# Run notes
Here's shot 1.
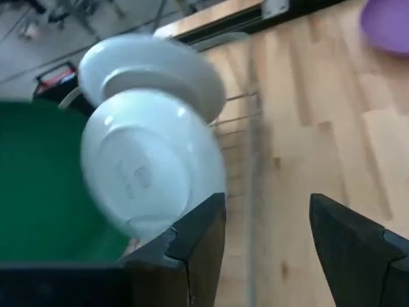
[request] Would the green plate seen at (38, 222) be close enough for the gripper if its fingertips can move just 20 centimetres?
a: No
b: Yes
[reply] a
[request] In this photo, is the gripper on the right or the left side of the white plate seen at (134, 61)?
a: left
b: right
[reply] b
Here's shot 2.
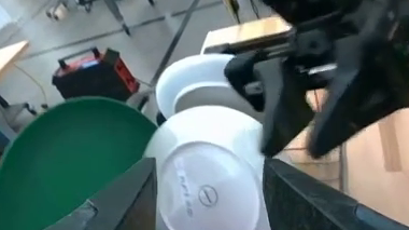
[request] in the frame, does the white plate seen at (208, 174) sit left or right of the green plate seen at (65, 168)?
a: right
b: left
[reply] a
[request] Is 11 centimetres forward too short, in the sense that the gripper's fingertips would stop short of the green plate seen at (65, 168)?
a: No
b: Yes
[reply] b
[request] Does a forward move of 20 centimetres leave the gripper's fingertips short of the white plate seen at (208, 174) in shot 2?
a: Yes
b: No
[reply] a
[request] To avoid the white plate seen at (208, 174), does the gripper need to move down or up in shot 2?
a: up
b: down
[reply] a
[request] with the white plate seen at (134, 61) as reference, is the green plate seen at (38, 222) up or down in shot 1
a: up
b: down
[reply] b
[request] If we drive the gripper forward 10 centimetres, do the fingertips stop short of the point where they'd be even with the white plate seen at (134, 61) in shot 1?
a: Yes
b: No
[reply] a
